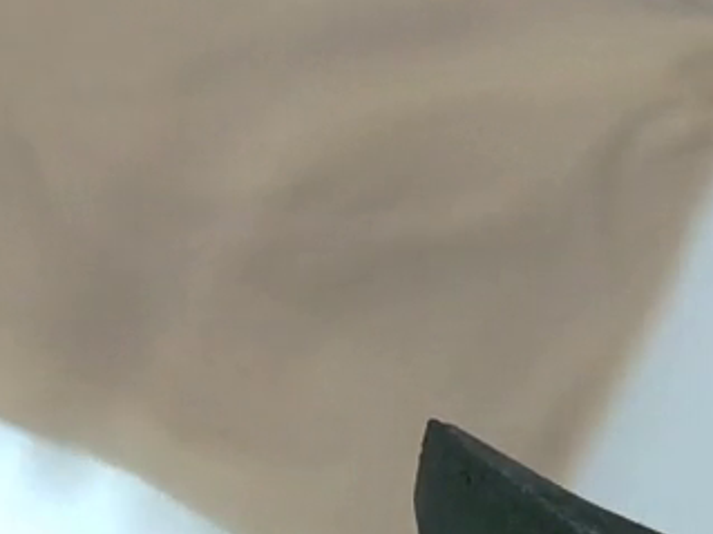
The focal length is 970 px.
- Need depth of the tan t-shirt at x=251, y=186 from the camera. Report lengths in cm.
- 33.2 cm.
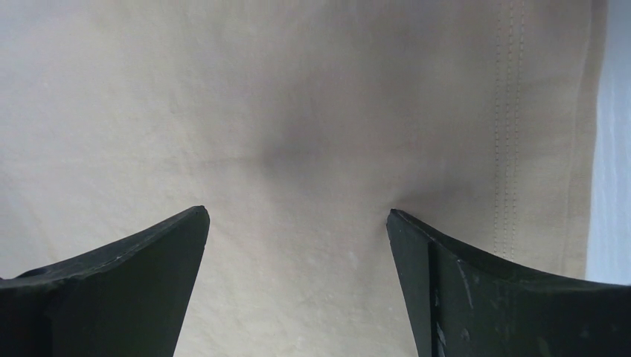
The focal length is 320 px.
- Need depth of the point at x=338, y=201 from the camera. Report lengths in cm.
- 15.8 cm.
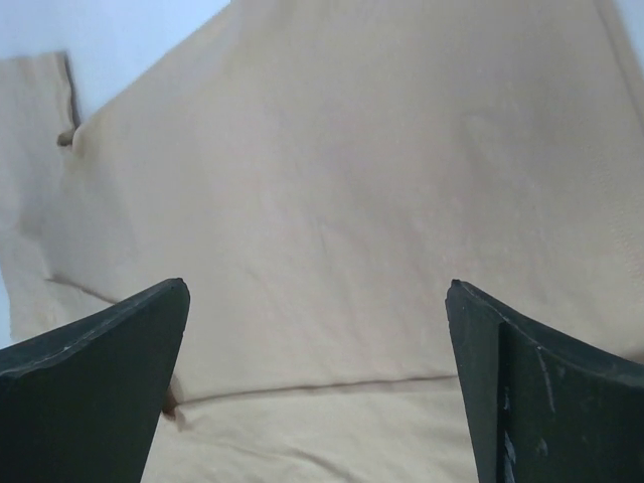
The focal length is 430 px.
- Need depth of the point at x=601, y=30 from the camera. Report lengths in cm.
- 19.0 cm.
